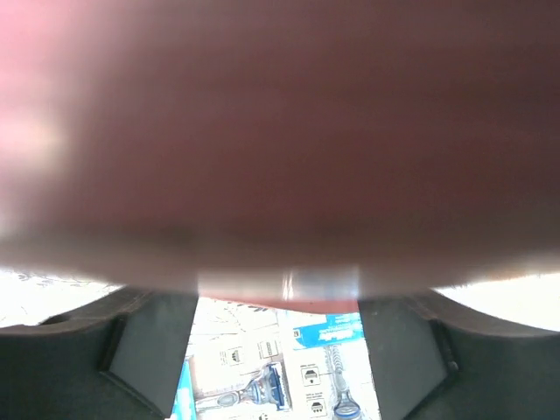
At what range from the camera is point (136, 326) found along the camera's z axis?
0.078 meters

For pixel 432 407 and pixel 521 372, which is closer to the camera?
pixel 521 372

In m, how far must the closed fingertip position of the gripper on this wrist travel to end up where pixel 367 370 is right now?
0.235

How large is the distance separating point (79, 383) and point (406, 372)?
69mm

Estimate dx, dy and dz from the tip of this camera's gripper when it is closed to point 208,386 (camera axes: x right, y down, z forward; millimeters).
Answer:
(-70, 153, 191)

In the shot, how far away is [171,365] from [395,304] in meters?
0.067

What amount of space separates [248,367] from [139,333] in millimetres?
291

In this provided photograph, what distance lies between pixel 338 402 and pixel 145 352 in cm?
29.3

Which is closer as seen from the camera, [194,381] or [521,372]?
[521,372]

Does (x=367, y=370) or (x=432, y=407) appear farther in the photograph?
(x=367, y=370)

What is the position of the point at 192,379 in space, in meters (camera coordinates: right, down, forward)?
(-0.088, 0.167, 0.344)

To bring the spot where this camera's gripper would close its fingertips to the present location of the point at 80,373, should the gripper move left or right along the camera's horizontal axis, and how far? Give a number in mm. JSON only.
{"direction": "left", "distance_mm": 32}

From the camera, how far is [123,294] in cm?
9.5

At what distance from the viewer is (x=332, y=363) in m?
0.332

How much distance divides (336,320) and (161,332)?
0.766ft

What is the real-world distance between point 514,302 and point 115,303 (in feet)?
1.183

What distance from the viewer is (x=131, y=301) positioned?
8.9 centimetres

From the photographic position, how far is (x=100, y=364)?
63 mm

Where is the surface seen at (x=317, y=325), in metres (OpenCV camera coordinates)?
(0.033, 0.099, 0.304)

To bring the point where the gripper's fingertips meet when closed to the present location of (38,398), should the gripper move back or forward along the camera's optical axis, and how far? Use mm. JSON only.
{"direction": "back", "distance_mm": 98}

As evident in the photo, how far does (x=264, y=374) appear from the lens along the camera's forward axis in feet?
1.081

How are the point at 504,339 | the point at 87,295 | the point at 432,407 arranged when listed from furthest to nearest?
the point at 87,295
the point at 432,407
the point at 504,339

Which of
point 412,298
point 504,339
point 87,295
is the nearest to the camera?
point 504,339

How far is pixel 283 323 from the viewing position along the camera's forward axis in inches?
13.78

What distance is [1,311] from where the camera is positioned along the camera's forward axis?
40.3cm

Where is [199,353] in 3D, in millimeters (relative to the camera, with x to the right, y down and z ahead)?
(-84, 143, 352)

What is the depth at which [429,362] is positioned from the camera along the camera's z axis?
2.70 inches
